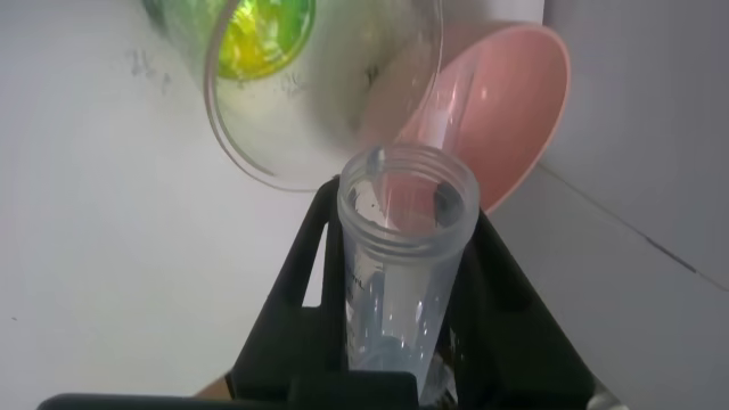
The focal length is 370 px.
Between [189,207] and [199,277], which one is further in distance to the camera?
[199,277]

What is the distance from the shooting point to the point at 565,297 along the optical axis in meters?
0.520

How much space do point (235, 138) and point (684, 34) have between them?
279 millimetres

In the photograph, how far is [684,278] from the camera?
1.114ft

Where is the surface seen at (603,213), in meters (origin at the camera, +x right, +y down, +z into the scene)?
(0.253, 0.005, 0.385)

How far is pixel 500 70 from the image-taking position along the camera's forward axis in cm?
25.0

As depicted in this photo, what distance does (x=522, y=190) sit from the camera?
1.609ft

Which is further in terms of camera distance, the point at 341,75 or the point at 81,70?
the point at 341,75

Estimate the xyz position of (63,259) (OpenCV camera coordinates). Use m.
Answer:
(-0.176, 0.030, 0.216)

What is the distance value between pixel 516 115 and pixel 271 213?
0.199m

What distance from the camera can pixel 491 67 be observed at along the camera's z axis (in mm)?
248

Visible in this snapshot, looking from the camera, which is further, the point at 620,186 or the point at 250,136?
the point at 620,186

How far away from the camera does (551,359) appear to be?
0.067 m

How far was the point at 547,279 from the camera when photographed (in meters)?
0.552

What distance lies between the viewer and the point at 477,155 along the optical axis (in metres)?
0.302

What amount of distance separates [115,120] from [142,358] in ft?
0.705

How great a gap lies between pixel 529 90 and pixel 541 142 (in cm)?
4.1

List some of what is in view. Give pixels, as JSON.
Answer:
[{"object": "emptied blue test tube", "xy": [401, 262]}]
